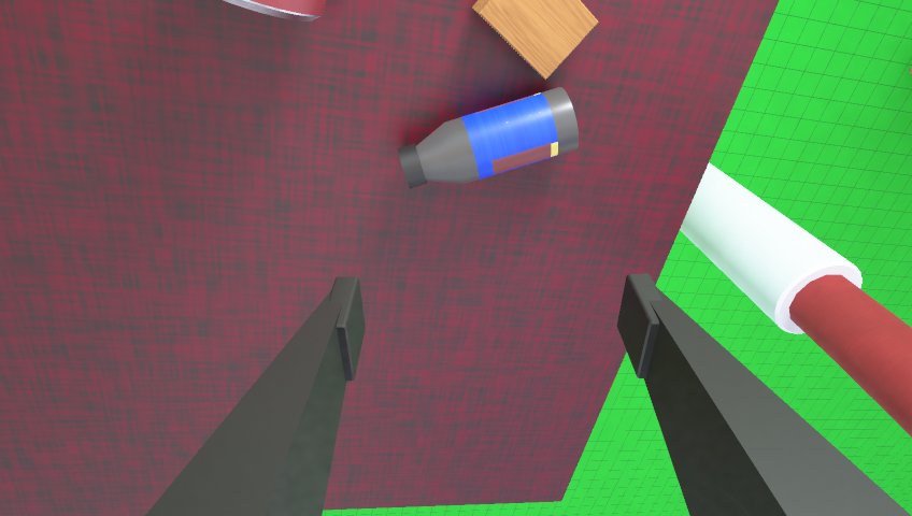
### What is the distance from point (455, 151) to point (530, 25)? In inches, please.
4

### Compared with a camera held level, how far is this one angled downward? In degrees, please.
57

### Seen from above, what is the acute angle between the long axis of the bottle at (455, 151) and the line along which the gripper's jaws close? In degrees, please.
14

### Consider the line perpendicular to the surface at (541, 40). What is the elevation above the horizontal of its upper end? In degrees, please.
90

